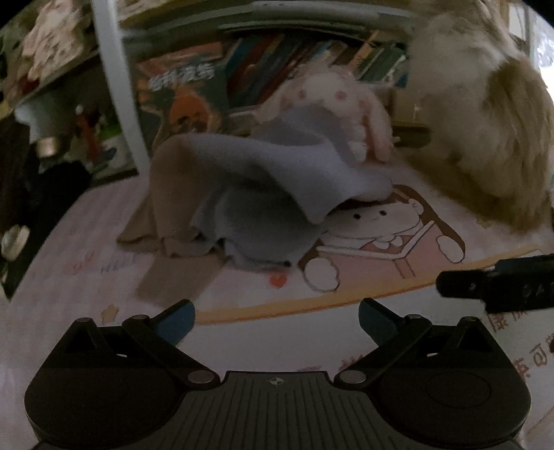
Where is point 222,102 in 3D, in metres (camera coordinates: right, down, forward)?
(-0.093, -0.230, 0.387)

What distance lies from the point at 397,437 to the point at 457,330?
0.055 m

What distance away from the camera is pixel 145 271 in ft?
0.898

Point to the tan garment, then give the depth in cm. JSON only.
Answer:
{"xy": [173, 194], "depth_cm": 32.2}

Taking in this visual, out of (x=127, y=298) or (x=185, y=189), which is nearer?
(x=127, y=298)

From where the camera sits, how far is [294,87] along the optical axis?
0.363 m

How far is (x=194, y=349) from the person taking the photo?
0.656 feet

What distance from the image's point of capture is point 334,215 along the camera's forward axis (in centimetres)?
31.5

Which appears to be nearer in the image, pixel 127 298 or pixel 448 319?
pixel 448 319

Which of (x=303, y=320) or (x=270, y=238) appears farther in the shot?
(x=270, y=238)

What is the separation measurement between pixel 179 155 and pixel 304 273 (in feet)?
0.718

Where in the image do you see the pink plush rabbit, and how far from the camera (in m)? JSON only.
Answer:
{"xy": [332, 100], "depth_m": 0.346}

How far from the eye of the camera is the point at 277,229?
284 mm

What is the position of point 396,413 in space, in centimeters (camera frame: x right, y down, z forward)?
(2.6, 3.8, 4.3)

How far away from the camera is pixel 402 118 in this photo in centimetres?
46.6

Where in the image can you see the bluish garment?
(277,194)

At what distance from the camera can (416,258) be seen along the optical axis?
0.250 meters

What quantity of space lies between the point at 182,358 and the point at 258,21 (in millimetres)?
508

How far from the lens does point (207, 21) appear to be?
0.367 meters

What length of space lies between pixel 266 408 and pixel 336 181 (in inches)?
8.33
